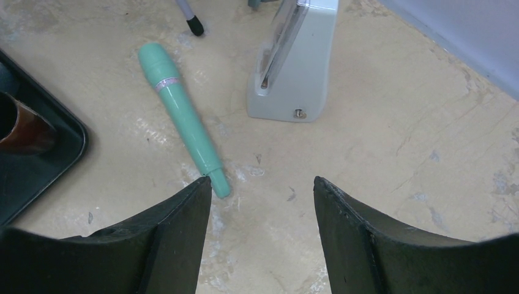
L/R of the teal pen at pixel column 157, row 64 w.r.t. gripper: Left.
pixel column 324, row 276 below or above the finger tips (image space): Below.
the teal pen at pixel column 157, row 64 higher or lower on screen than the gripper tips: Higher.
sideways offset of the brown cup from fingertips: Left 270 millimeters.
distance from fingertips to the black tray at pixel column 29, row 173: 374 millimeters.
